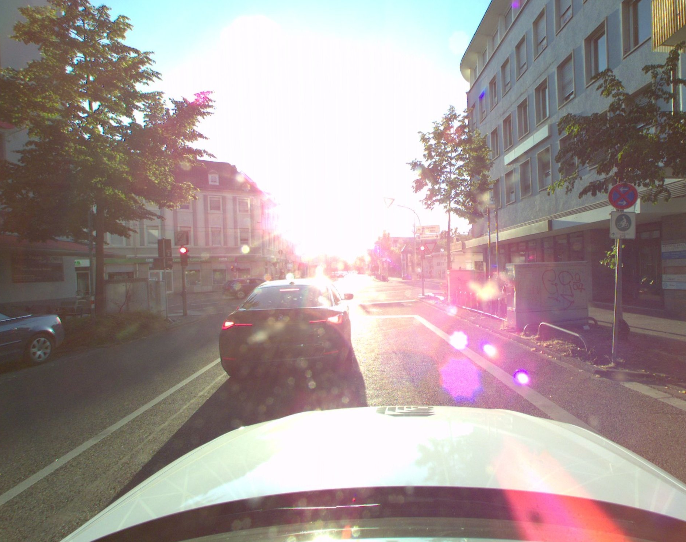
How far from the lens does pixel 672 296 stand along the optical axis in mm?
8575

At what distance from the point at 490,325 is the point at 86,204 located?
12250mm

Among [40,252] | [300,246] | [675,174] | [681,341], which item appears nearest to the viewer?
[675,174]

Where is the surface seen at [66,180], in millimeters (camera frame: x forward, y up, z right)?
(11033, 2426, -7324)

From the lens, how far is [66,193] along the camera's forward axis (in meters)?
10.8

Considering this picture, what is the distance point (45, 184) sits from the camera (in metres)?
11.0

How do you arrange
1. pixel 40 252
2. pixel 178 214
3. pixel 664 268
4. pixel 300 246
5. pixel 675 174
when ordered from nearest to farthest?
pixel 675 174 → pixel 664 268 → pixel 40 252 → pixel 178 214 → pixel 300 246

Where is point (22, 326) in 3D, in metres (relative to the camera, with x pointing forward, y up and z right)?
(7.79, -1.04, -5.91)

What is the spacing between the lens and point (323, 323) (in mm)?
4891

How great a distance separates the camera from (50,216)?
11126mm

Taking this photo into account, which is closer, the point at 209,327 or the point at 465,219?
the point at 209,327

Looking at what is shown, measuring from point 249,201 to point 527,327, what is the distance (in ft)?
129

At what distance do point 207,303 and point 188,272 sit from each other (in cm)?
2205

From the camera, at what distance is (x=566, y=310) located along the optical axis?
8.19 metres

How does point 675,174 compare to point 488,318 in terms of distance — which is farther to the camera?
point 488,318

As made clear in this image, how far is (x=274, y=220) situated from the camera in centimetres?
5194

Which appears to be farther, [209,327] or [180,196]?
[209,327]

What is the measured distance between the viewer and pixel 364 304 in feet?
56.0

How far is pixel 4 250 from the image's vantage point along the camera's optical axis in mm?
10759

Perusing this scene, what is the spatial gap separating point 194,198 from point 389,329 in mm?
6940

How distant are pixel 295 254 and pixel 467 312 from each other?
5668 centimetres

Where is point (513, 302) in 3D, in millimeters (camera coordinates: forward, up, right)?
(8342, -798, 4332)

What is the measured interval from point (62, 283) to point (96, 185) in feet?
18.4
